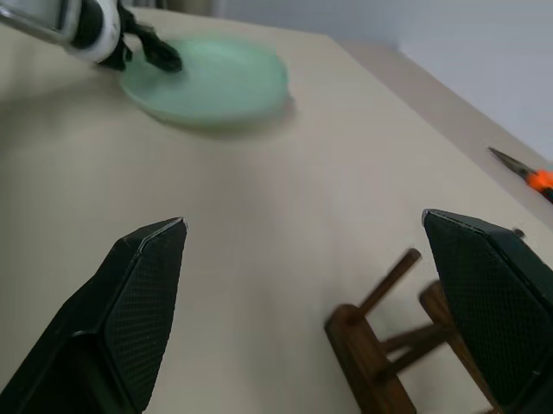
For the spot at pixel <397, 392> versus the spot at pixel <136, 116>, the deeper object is the spot at pixel <136, 116>.
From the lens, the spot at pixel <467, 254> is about 0.080 m away.
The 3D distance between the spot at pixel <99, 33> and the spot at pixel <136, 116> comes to 0.083 m.
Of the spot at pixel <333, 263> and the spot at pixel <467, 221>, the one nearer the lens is the spot at pixel <467, 221>.
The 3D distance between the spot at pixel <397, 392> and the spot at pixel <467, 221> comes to 0.164 m.
